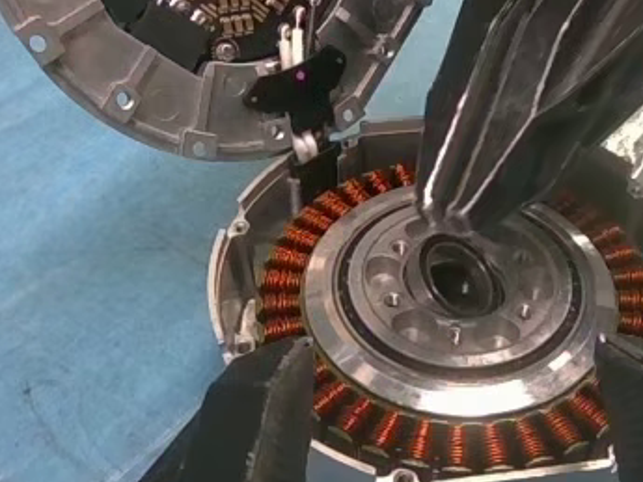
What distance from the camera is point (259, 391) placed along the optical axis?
0.285ft

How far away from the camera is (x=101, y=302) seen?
0.577 feet

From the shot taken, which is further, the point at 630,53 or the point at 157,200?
the point at 157,200

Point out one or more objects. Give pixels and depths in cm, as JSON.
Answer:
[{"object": "motor housing", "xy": [459, 347], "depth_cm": 12.8}]

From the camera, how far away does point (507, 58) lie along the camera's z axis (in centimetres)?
10.7

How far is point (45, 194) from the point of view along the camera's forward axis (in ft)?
0.67

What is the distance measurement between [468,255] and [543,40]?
0.163ft

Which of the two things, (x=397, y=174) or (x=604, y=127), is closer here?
(x=604, y=127)

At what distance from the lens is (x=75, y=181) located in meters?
0.21

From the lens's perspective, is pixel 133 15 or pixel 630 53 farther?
pixel 133 15

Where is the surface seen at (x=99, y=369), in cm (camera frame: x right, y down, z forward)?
(-4.8, 2.9, 16.2)

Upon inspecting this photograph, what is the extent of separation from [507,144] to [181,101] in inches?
2.92

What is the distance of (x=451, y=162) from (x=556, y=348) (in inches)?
1.72

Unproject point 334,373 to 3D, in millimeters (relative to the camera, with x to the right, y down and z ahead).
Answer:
(2, 24, 128)

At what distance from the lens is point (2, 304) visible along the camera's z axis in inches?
6.98

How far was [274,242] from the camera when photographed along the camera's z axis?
0.16 m

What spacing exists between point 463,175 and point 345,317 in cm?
4.1

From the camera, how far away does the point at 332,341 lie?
131mm
